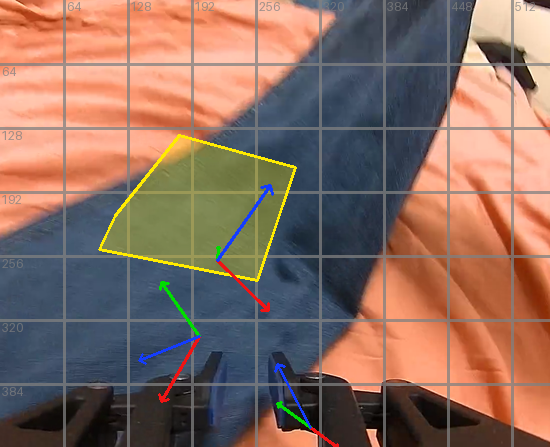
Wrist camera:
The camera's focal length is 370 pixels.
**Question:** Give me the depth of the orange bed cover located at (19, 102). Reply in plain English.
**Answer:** In this image, the depth of the orange bed cover located at (19, 102) is roughly 15.7 inches.

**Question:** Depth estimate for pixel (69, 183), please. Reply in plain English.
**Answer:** In camera coordinates, pixel (69, 183) has a depth of 11.6 inches.

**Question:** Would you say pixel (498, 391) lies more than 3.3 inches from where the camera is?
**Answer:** yes

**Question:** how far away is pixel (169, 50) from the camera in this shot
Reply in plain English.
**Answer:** Pixel (169, 50) has a depth from the camera of 21.4 inches.

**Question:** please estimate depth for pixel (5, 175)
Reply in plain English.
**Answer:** From the viewpoint of this photo, pixel (5, 175) is 11.4 inches away.

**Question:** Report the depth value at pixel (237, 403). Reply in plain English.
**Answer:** As far as I can tell, pixel (237, 403) is 6.6 inches from the camera.

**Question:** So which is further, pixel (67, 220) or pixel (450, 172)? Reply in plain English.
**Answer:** Checking pixel (67, 220) against pixel (450, 172), the farther from the camera turns out to be pixel (450, 172).

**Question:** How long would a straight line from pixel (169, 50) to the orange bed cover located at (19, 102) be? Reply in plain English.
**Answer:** The vector from pixel (169, 50) to the orange bed cover located at (19, 102) has a length of 9.9 inches.

